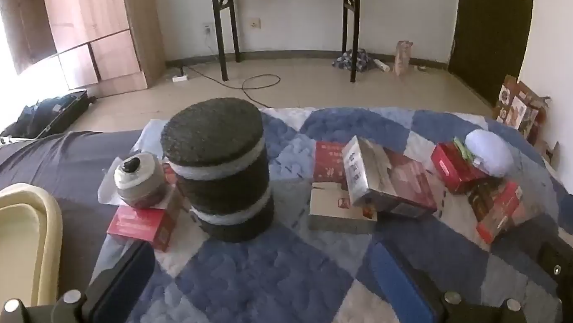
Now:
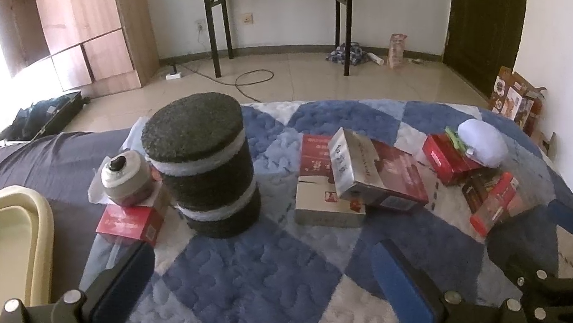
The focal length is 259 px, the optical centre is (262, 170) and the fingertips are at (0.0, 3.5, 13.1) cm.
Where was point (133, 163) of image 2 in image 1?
[147, 166]
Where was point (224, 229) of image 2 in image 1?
[237, 233]
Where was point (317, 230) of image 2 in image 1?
[329, 235]
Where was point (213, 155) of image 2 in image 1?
[234, 160]
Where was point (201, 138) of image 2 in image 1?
[223, 143]
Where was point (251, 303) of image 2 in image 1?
[264, 307]
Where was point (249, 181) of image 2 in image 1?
[265, 187]
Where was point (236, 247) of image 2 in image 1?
[249, 251]
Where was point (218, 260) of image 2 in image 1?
[231, 264]
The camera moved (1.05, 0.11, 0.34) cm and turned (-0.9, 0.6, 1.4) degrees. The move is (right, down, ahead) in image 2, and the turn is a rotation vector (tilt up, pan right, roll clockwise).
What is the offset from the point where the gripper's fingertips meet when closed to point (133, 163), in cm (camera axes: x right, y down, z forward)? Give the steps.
Match in image 1: (147, 166)
Lens distortion: too large to triangulate
Depth: about 21.8 cm
Right of the camera: about -12.0 cm
Down from the camera: about -0.6 cm
Offset = (right, down, depth) - fingertips = (-12.0, -0.6, 21.8) - (0.0, 3.5, 13.1) = (-12.0, -4.1, 8.7) cm
Between the fingers? no
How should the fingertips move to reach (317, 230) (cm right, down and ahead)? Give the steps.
Match in image 1: (329, 235)
Lens distortion: too large to triangulate
Depth: about 21.8 cm
Right of the camera: about 4.8 cm
Down from the camera: about 5.2 cm
Offset = (right, down, depth) - fingertips = (4.8, 5.2, 21.8) - (0.0, 3.5, 13.1) = (4.8, 1.7, 8.7) cm
Between the fingers? no
